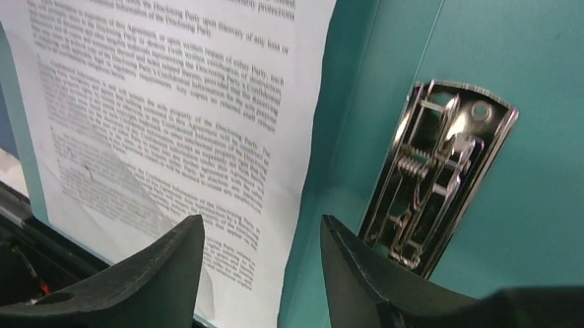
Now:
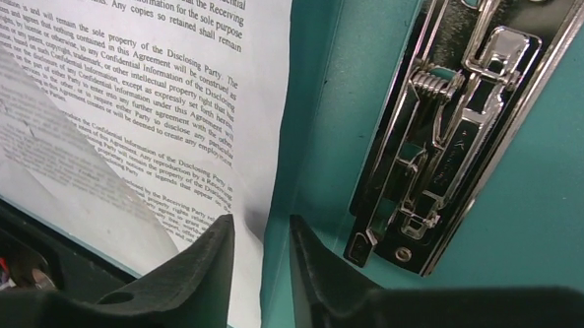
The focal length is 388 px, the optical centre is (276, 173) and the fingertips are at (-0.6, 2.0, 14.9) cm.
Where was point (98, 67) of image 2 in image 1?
[159, 131]
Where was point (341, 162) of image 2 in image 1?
[347, 213]
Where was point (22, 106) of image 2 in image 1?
[86, 155]
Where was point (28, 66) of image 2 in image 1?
[97, 125]
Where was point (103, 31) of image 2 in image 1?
[166, 106]
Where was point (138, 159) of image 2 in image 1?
[182, 202]
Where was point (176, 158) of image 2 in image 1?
[215, 203]
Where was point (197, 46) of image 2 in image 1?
[240, 124]
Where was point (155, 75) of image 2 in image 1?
[204, 141]
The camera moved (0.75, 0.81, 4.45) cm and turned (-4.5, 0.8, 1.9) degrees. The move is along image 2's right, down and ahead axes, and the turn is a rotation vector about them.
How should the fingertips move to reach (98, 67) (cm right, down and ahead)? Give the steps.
Match in image 1: (159, 131)
Lens distortion: small
Without the rotation = (159, 131) rotated by (4.5, -0.8, -1.9) degrees = (150, 104)
Shift in x = 150 - 98 = 52 px
Pixels from centre = 150 - 276 = -126 px
Depth = (focal length * move right - pixels from centre * move ahead) / shift = (388 * 0.75 - (-126) * 4.45) / 52 = (291 - (-560.7)) / 52 = 851.7 / 52 = 16.4 cm
Right of the camera = (x - centre x) * depth / focal length = (98 - 276) * 16.4 / 388 = -7.5 cm
Down from the camera = (y - centre y) * depth / focal length = (67 - 173) * 16.4 / 388 = -4.5 cm
Offset = (right, down, depth) - fingertips = (-7.5, -4.5, 16.4) - (-0.6, 2.0, 14.9) = (-6.9, -6.5, 1.5) cm
Between the fingers? no
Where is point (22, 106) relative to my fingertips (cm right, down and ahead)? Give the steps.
Match in image 1: (86, 155)
Lens distortion: small
Without the rotation = (86, 155) rotated by (4.5, -0.8, -1.9) degrees = (77, 131)
Shift in x = 77 - 22 = 55 px
Pixels from centre = 77 - 276 = -199 px
Depth = (focal length * move right - pixels from centre * move ahead) / shift = (388 * 0.75 - (-199) * 4.45) / 55 = (291 - (-885.55)) / 55 = 1176.55 / 55 = 21.4 cm
Right of the camera ≈ -14.2 cm
Down from the camera ≈ -3.7 cm
Offset = (right, down, depth) - fingertips = (-14.2, -3.7, 21.4) - (-0.6, 2.0, 14.9) = (-13.6, -5.7, 6.5) cm
Between the fingers? no
